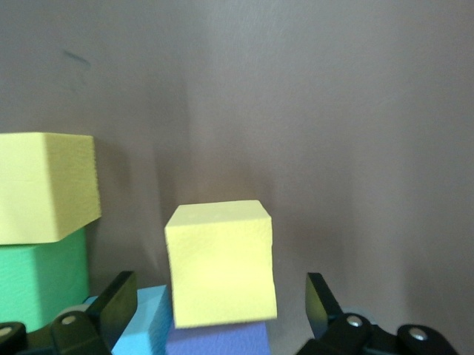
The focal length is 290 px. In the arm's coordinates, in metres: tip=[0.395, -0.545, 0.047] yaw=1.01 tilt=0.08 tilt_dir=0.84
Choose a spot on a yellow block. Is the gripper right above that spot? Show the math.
Yellow block: pixel (218, 242)
Spot straight below the gripper: (221, 289)
Gap right in the picture ≈ -0.001 m
Gap up in the picture ≈ 0.029 m
Picture right, in the arm's axes = (cos(yaw), sin(yaw)) = (cos(1.01), sin(1.01)) = (0.532, 0.847)
Picture up, in the arm's axes = (-sin(yaw), cos(yaw)) = (-0.847, 0.532)
Move = gap right × picture right + gap up × picture up = -0.001 × (0.532, 0.847) + 0.029 × (-0.847, 0.532) = (-0.025, 0.015) m
New position = tip + move = (0.395, -0.545) + (-0.025, 0.015) = (0.370, -0.530) m
Distance to move = √((-0.025)² + 0.015²) = 0.029 m
Lined up (within 0.02 m)? 0.029 ≥ 0.02, so no
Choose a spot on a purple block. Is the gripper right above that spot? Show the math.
Purple block: pixel (246, 338)
Spot straight below the gripper: (221, 289)
Gap right in the picture ≈ 0.015 m
Gap up in the picture ≈ -0.035 m
Picture right, in the arm's axes = (cos(yaw), sin(yaw)) = (cos(1.01), sin(1.01)) = (0.532, 0.847)
Picture up, in the arm's axes = (-sin(yaw), cos(yaw)) = (-0.847, 0.532)
Move = gap right × picture right + gap up × picture up = 0.015 × (0.532, 0.847) + (-0.035) × (-0.847, 0.532) = (0.038, -0.006) m
New position = tip + move = (0.395, -0.545) + (0.038, -0.006) = (0.433, -0.551) m
Distance to move = √(0.038² + (-0.006)²) = 0.038 m
Lined up (within 0.02 m)? 0.038 ≥ 0.02, so no
